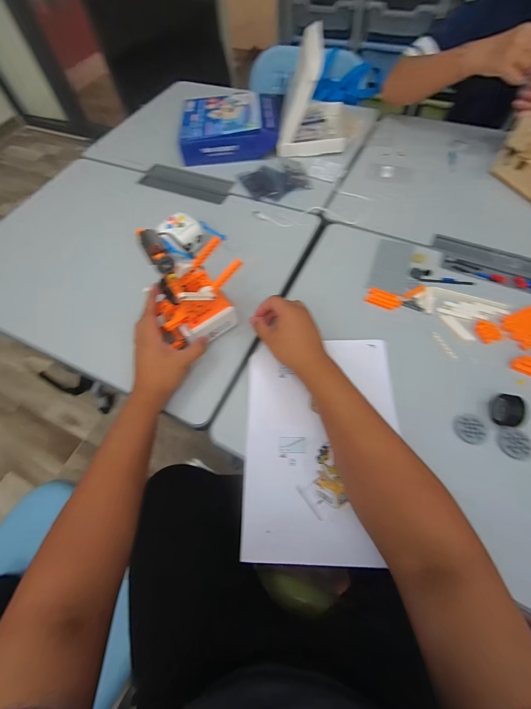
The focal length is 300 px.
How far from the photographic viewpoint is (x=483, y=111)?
764mm

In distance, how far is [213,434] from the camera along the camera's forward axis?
1.422ft

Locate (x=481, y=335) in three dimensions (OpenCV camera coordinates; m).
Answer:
(0.341, -0.029, 0.471)

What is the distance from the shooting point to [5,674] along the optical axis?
227 mm

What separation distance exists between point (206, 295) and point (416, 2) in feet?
5.652

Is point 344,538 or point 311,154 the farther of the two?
point 311,154

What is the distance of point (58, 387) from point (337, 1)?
2.061 metres

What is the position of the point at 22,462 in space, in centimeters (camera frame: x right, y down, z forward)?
(-88.0, 39.2, 108.2)

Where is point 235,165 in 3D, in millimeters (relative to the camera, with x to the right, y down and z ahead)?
(-73, -465, 735)

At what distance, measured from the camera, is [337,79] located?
0.972 meters

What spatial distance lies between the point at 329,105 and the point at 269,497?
96.4 cm

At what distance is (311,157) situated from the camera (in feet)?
2.415

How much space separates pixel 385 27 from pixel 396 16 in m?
0.052

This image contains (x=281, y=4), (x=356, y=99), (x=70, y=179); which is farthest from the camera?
(x=281, y=4)

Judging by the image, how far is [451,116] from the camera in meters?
0.836

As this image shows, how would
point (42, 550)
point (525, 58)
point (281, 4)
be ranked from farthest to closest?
1. point (281, 4)
2. point (525, 58)
3. point (42, 550)

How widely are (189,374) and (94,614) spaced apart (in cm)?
29.6

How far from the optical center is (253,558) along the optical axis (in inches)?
14.13

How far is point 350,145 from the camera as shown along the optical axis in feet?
2.455

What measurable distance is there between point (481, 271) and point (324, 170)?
1.359 ft

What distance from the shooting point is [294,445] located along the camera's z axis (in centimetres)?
41.9

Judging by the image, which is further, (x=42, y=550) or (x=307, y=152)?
(x=307, y=152)

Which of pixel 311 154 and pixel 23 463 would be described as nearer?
pixel 311 154
